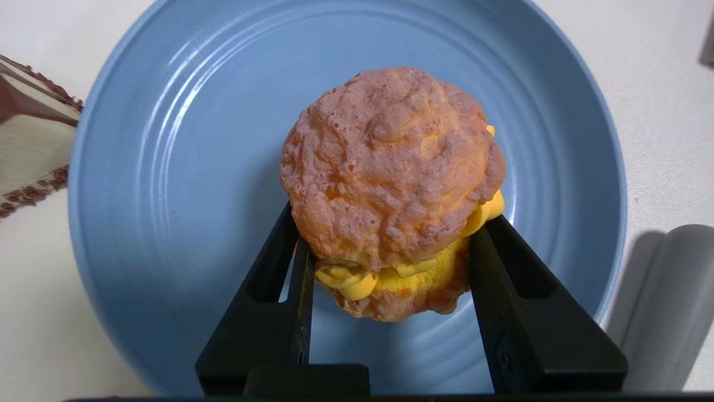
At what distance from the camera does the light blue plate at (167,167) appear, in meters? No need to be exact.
That's 0.14 meters.
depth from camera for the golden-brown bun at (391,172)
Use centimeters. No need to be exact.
Roughly 9 centimeters.
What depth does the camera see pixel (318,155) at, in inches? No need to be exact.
About 4 inches.
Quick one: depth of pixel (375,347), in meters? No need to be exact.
Approximately 0.14 meters.
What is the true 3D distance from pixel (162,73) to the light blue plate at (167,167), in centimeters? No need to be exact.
4 centimeters
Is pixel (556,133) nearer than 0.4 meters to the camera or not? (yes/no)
Yes
